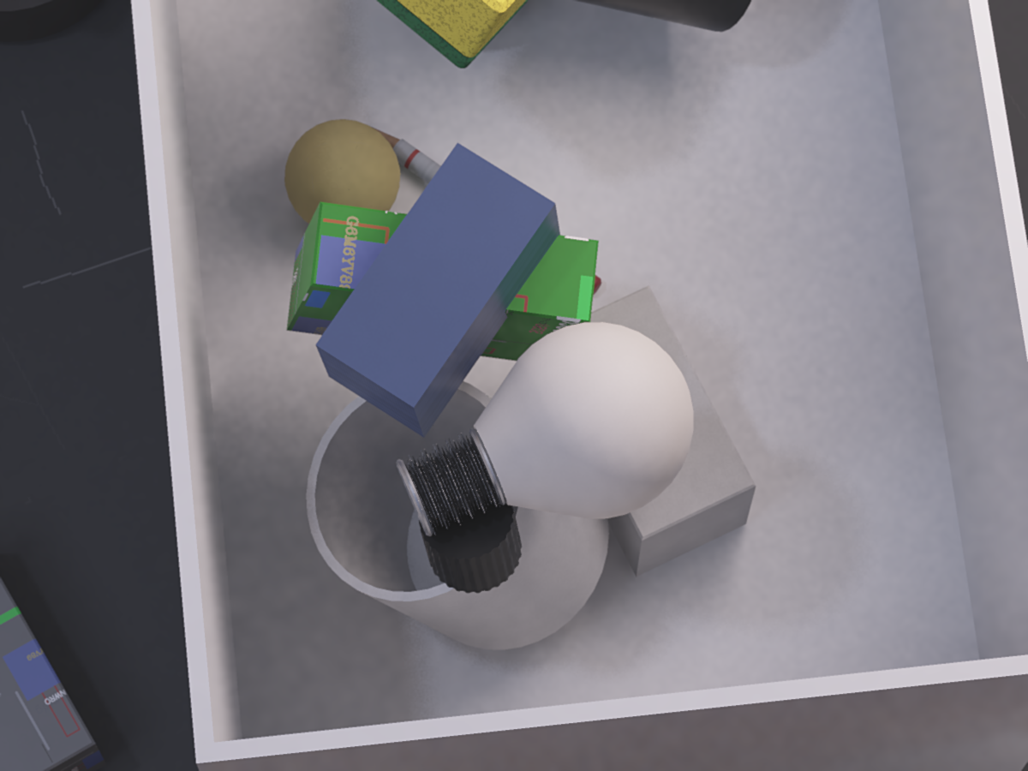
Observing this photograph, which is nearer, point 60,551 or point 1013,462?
point 1013,462

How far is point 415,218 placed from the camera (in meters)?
1.07

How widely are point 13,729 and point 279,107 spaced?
246 millimetres

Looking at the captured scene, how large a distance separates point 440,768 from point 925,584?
221 mm

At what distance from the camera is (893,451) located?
3.973 ft

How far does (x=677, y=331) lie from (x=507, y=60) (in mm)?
117

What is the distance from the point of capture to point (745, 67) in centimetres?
125.4

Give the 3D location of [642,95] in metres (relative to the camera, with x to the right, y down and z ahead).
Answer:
(0.045, -0.103, 1.250)

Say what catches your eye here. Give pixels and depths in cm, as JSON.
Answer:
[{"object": "ball", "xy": [342, 168], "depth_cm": 119.9}, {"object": "block", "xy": [439, 289], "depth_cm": 106.4}]

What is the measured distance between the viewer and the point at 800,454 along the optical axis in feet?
3.97

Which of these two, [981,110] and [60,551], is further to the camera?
[60,551]

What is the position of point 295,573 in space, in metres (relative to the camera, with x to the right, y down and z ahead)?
(-0.074, 0.064, 1.197)

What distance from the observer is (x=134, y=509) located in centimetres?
120.6

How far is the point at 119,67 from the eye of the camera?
125.5 cm

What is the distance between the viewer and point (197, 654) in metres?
1.02

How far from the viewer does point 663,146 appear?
4.083 ft

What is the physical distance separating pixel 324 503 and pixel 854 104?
0.26 meters
